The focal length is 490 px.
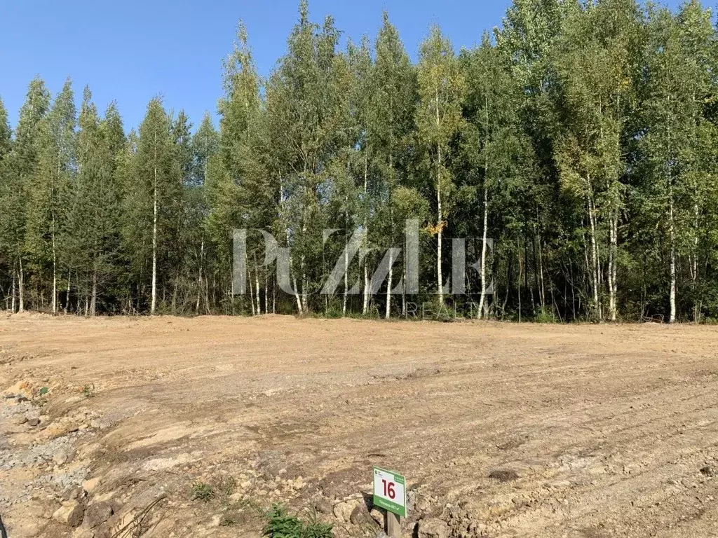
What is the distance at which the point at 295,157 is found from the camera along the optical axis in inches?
893

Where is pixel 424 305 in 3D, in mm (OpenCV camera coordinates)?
(2950, 1656, 21969)

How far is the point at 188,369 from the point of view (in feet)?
31.5

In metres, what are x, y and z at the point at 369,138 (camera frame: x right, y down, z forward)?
(0.46, -5.93, 22.16)

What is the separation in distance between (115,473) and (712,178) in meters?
19.3

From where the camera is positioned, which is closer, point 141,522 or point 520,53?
point 141,522

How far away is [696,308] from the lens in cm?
1739

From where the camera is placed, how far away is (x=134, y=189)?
26.3 m

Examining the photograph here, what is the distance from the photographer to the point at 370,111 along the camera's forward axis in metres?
22.1

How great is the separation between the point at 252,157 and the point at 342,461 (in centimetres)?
1968

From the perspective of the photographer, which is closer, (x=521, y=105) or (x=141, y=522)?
(x=141, y=522)

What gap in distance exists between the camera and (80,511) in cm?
427

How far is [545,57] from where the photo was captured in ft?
71.1

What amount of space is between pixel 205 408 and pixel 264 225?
1742 centimetres

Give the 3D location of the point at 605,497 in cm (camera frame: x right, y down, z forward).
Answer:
(188, 174, 372)

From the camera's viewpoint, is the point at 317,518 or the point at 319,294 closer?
the point at 317,518

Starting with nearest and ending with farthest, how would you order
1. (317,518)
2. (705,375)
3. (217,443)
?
(317,518) < (217,443) < (705,375)

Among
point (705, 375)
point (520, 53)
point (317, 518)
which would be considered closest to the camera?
point (317, 518)

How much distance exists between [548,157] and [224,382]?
1708 centimetres

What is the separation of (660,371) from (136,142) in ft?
99.9

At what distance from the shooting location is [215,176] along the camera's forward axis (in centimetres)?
2658

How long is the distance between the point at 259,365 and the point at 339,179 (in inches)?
507

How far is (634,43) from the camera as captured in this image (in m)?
19.3
